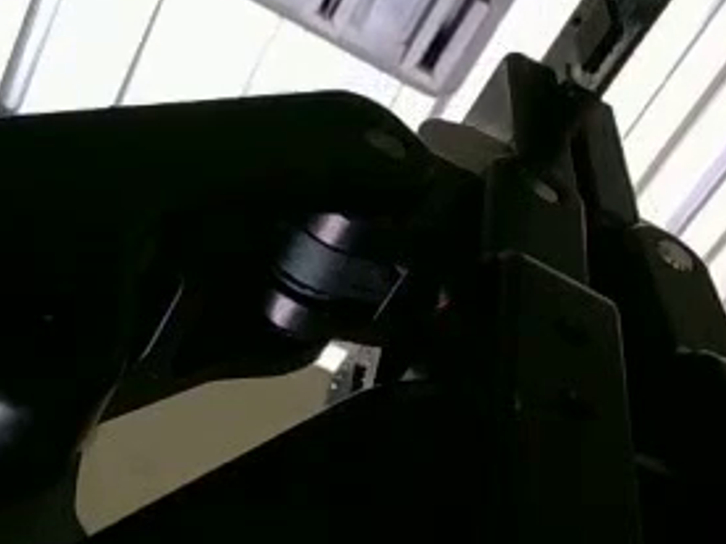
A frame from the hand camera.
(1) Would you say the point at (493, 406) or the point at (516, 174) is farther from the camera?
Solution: the point at (516, 174)
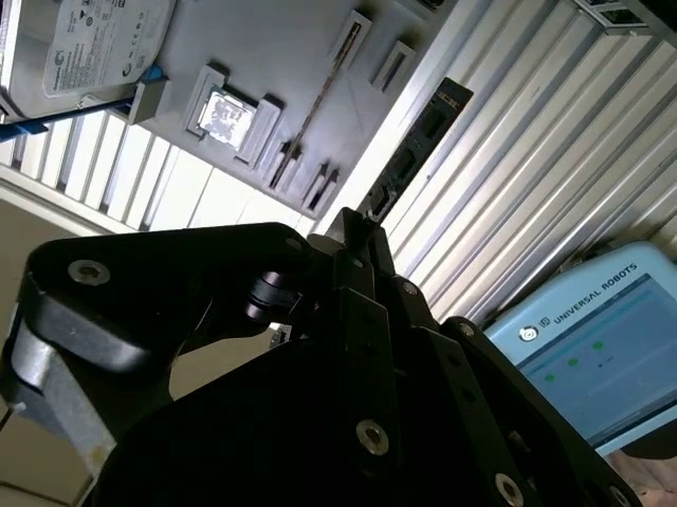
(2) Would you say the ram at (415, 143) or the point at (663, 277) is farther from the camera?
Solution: the point at (663, 277)
